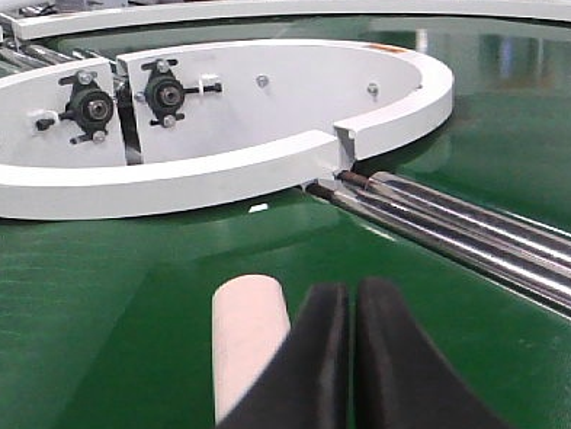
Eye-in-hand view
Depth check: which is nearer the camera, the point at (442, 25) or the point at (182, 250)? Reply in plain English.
The point at (182, 250) is closest.

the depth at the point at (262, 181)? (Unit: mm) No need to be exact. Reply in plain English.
641 mm or so.

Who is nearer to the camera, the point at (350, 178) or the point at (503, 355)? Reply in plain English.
It looks like the point at (503, 355) is nearer.

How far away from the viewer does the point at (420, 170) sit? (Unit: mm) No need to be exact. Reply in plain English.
The point at (420, 170) sits about 702 mm away.

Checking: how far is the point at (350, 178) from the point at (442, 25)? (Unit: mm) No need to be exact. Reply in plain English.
874 mm

